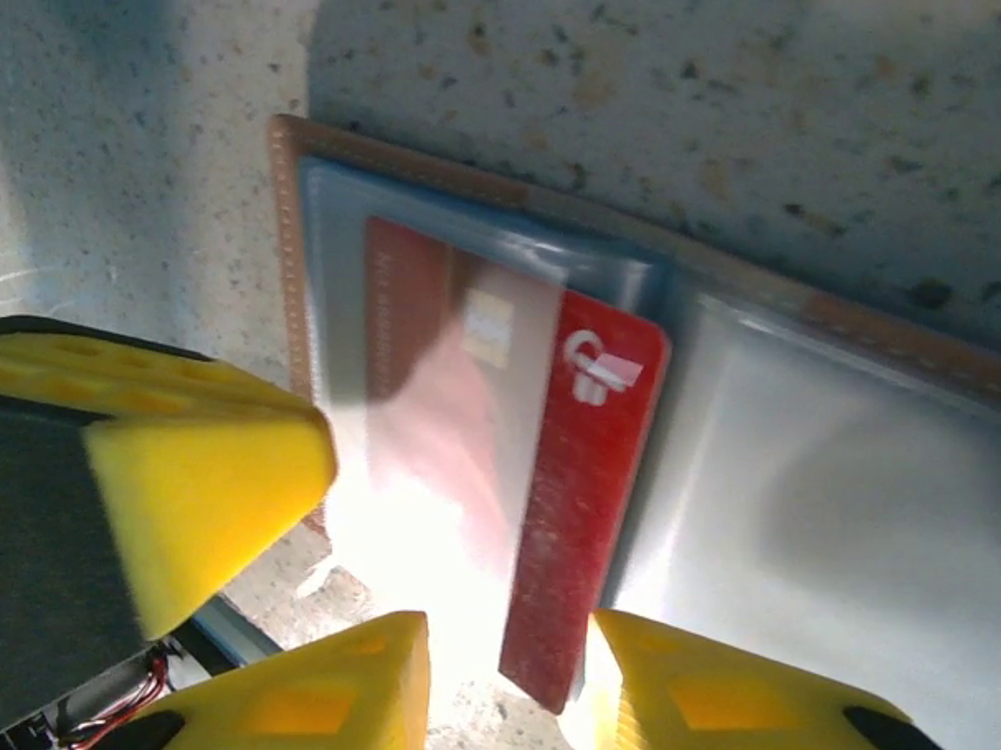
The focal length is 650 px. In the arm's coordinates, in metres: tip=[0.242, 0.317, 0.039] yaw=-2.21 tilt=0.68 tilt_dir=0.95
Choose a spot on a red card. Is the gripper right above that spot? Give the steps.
Red card: at (587, 446)
Where the gripper would land: (578, 574)
Gap right in the image ≈ 0.000 m
Gap up in the image ≈ 0.024 m
Image right, in the arm's axes = (cos(yaw), sin(yaw)) = (cos(-2.21), sin(-2.21)) = (-0.597, -0.803)
Image up, in the arm's axes = (-sin(yaw), cos(yaw)) = (0.803, -0.597)
Move = gap right × image right + gap up × image up = 0.000 × (-0.597, -0.803) + 0.024 × (0.803, -0.597) = (0.019, -0.014) m
Target = tip + move = (0.242, 0.317) + (0.019, -0.014) = (0.261, 0.303) m
Distance to move = √(0.019² + (-0.014)²) = 0.024 m
Lined up (within 0.02 m)? 0.024 ≥ 0.02, so no
